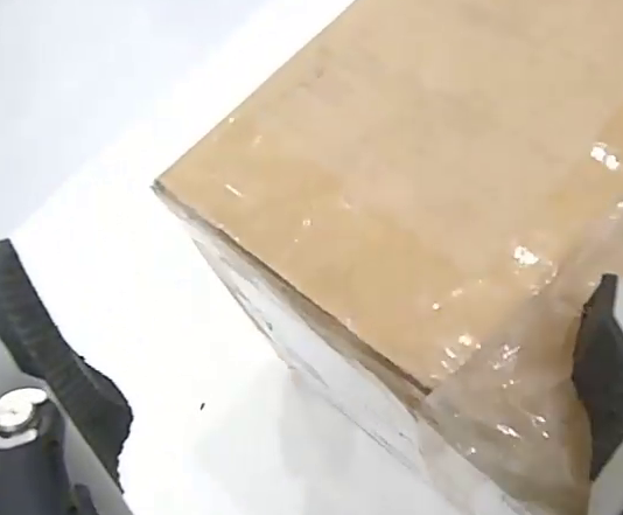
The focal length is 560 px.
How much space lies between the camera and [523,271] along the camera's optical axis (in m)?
0.125

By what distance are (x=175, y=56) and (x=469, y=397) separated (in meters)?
1.459

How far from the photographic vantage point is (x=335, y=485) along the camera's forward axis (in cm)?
26.3

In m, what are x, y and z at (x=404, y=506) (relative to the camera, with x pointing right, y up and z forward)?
(0.043, -0.115, 0.254)

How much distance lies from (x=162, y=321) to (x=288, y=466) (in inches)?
4.38

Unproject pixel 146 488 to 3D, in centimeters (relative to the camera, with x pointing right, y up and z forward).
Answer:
(-8.3, -11.6, 28.0)

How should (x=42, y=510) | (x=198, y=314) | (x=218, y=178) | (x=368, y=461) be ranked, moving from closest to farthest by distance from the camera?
1. (x=42, y=510)
2. (x=218, y=178)
3. (x=368, y=461)
4. (x=198, y=314)

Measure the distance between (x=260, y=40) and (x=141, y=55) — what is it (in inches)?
45.42

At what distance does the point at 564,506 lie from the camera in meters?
0.102

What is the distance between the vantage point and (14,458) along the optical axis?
67 mm

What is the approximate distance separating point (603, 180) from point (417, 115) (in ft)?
0.166

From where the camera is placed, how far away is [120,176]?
382 mm

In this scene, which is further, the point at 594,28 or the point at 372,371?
the point at 594,28

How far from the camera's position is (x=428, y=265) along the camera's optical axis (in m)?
0.130

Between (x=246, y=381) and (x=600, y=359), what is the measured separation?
0.221 metres

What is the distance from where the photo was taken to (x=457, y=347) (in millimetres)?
119

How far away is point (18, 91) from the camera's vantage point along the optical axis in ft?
4.847

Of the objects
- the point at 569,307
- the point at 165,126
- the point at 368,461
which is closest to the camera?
the point at 569,307

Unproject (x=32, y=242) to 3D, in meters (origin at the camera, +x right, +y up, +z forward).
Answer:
(-0.183, 0.010, 0.370)

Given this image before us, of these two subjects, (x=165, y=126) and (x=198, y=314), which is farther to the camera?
(x=165, y=126)

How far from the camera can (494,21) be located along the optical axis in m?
0.162

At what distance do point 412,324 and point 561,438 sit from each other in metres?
0.038
